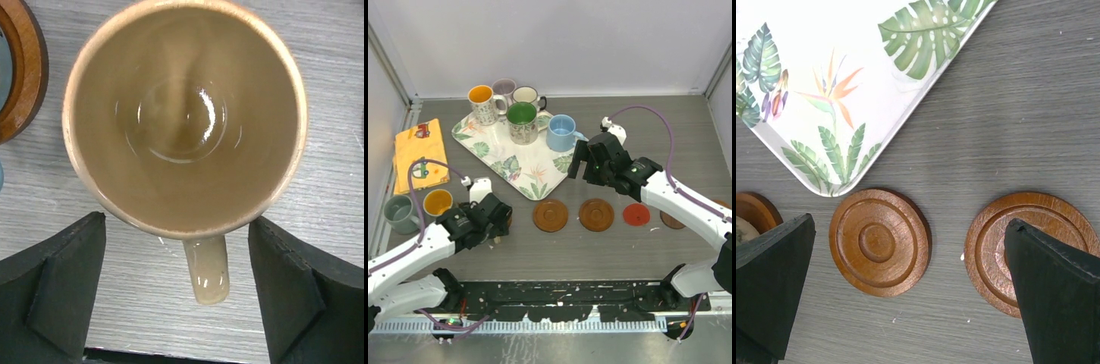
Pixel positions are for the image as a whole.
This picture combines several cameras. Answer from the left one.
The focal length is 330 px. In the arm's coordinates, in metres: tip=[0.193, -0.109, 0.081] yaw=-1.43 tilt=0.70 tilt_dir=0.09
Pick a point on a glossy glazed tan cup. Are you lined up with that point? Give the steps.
Glossy glazed tan cup: at (186, 122)
Going straight down, the gripper lands at: (175, 223)
Error right in the image ≈ 0.007 m
Error up in the image ≈ 0.045 m
Image right, in the arm's axes = (cos(yaw), sin(yaw)) = (cos(-1.43), sin(-1.43)) = (0.140, -0.990)
Image up, in the arm's axes = (-sin(yaw), cos(yaw)) = (0.990, 0.140)
Move = error right × image right + error up × image up = 0.007 × (0.140, -0.990) + 0.045 × (0.990, 0.140) = (0.046, -0.001) m
Goal = tip + move = (0.193, -0.109) + (0.046, -0.001) = (0.239, -0.110) m
Length of the move = √(0.046² + (-0.001)²) = 0.046 m
Lined up (within 0.02 m)? 0.046 ≥ 0.02, so no
